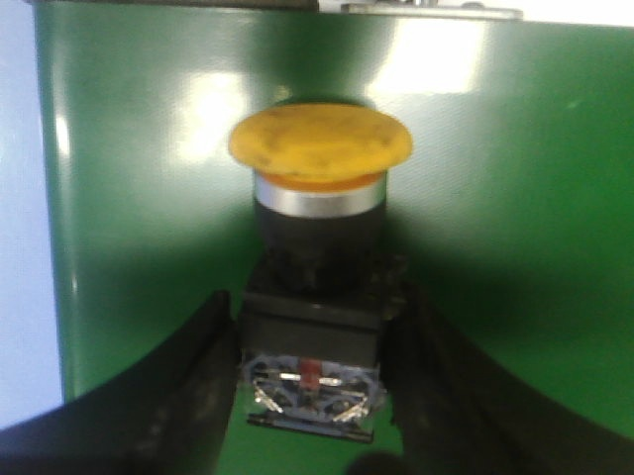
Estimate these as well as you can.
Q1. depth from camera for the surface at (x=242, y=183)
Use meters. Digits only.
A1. 0.13

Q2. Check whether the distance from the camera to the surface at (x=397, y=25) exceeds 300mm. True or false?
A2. False

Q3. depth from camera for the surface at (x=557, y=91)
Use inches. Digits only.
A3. 5

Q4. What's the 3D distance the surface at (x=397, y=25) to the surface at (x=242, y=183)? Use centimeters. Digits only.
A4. 6

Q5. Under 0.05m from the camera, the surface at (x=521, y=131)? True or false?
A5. False

